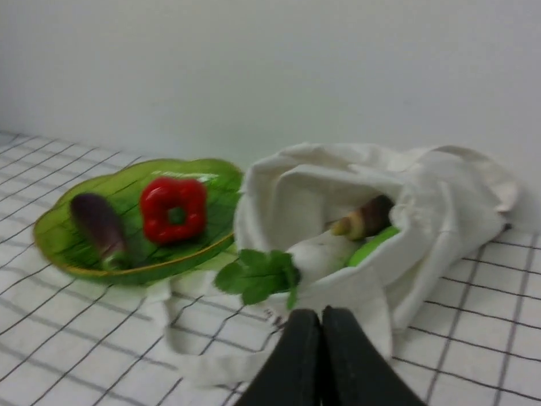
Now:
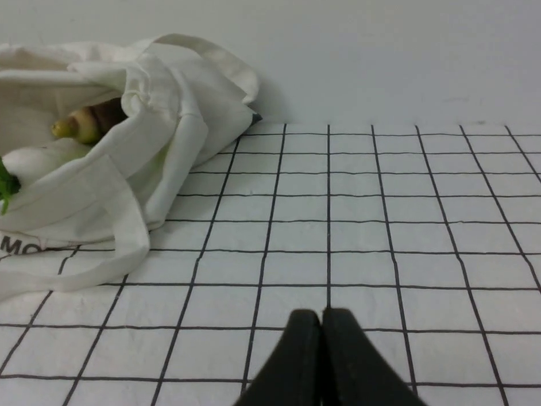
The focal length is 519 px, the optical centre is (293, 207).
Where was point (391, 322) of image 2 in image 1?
out of view
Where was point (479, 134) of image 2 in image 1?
out of view
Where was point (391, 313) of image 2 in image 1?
out of view
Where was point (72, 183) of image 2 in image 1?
[341, 284]
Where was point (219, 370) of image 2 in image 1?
out of view
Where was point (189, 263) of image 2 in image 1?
[424, 383]
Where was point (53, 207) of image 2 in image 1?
[322, 299]
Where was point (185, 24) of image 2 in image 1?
[453, 130]
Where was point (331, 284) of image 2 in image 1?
out of view
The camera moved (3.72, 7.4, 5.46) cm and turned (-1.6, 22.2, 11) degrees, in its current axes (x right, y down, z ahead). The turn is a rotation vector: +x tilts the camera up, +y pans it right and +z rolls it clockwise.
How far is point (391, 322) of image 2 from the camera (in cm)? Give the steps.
In image 1: out of view, so can't triangulate
Estimated depth ≈ 31.8 cm
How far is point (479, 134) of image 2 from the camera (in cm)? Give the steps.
In image 1: out of view, so can't triangulate
Estimated depth ≈ 54.1 cm
